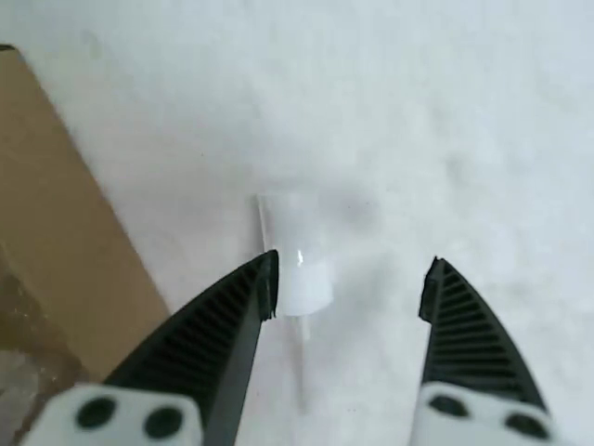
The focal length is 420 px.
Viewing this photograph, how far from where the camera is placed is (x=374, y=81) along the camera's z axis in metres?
0.120

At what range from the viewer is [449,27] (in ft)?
0.369

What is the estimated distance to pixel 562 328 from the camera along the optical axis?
0.500ft

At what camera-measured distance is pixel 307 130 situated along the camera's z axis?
0.127m

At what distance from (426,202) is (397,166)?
1.5 centimetres

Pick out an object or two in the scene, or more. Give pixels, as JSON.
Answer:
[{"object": "box wall", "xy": [65, 233]}]

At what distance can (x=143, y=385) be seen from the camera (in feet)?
0.270

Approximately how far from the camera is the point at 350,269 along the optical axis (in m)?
0.148

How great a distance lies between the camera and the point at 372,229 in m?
0.140

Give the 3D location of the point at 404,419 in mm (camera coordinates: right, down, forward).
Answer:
(42, 83, 179)

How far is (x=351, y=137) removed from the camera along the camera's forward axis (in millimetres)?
127

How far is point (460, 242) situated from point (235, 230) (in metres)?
0.077

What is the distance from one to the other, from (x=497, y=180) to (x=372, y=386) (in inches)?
3.79

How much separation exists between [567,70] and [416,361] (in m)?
0.112

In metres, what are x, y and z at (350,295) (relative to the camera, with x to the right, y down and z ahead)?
(0.016, 0.027, 0.153)
